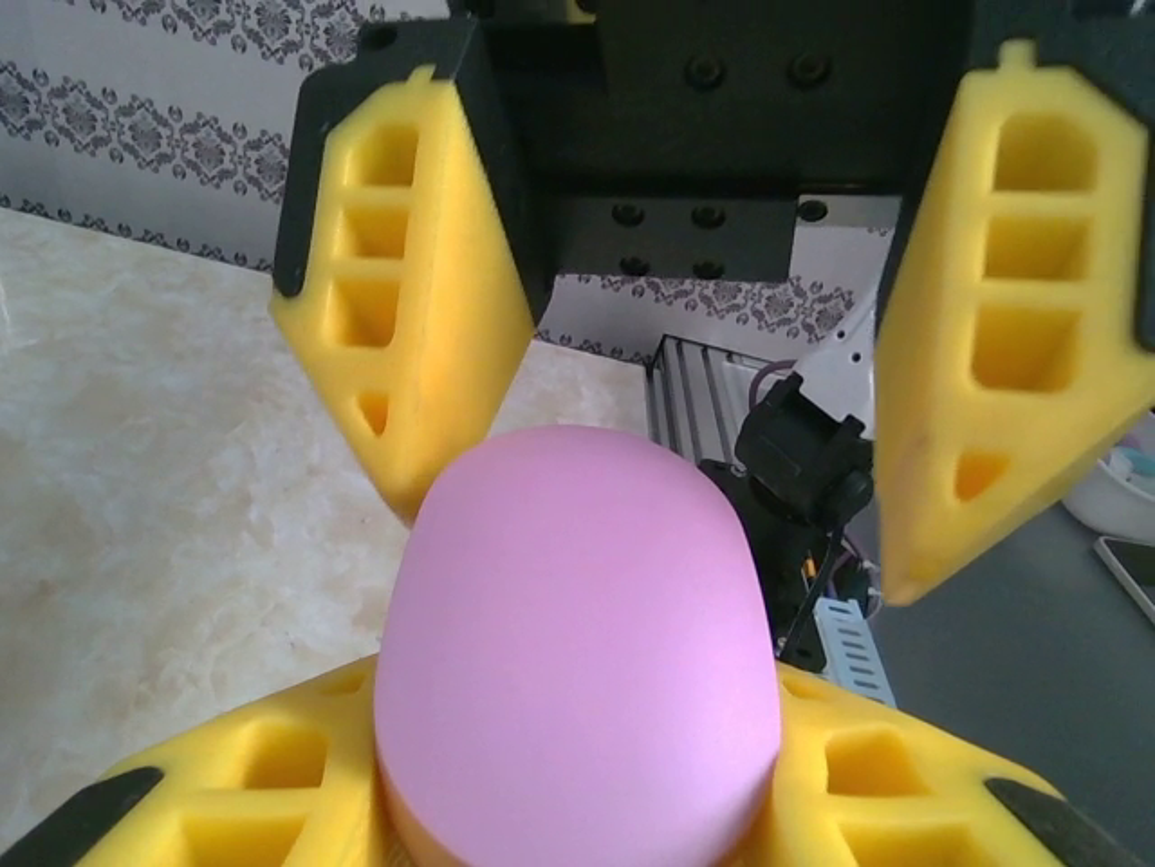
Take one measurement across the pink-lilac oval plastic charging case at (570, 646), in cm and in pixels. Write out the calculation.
Actual size ≈ 3.9 cm
Edge pixels: (381, 646), (771, 646)
Size in pixels = 771 − 381 = 390 px
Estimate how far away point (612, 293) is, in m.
0.756
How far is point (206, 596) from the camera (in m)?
0.401
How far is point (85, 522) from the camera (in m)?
0.417
